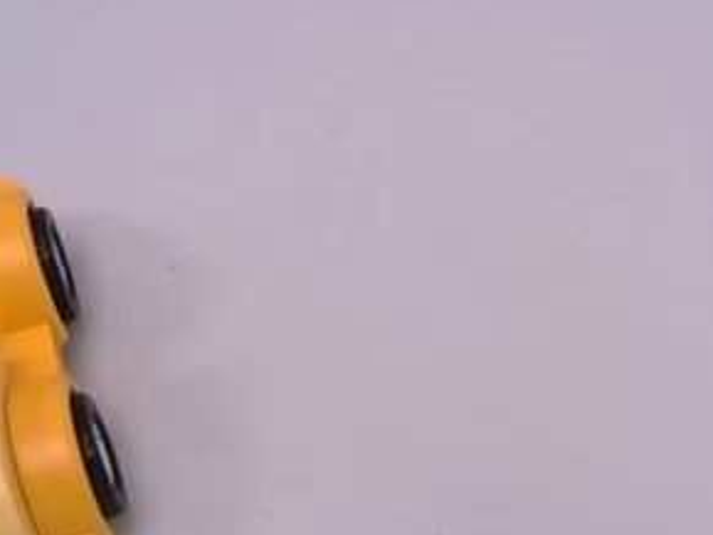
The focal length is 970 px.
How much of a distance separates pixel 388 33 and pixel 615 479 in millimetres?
140

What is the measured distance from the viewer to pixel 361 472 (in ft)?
0.691

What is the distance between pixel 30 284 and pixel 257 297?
0.053m

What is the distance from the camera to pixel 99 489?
18.5 cm

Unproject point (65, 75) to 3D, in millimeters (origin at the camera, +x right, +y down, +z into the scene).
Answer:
(-78, -51, 268)

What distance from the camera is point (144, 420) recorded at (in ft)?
0.710

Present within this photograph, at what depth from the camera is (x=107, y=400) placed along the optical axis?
21.9 cm

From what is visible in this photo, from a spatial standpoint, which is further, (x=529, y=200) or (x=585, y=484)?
(x=529, y=200)

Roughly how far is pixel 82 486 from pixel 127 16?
0.150 m

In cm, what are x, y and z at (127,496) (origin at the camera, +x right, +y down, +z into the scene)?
(-4.9, 5.0, 20.7)

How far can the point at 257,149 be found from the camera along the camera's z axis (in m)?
0.256

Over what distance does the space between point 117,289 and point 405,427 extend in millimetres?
77

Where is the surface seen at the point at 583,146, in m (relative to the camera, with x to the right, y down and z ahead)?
(0.060, -0.032, 0.259)

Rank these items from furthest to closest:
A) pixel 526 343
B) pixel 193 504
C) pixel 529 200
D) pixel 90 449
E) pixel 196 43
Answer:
1. pixel 196 43
2. pixel 529 200
3. pixel 526 343
4. pixel 193 504
5. pixel 90 449

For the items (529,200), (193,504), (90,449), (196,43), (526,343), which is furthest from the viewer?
(196,43)

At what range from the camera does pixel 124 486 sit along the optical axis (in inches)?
8.21

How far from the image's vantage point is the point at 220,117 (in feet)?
0.857

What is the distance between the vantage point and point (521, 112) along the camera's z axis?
0.867 feet

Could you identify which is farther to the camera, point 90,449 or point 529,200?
point 529,200

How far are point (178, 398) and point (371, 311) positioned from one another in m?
0.049

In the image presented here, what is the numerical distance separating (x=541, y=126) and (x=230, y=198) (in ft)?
0.278

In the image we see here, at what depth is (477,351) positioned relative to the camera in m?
0.227
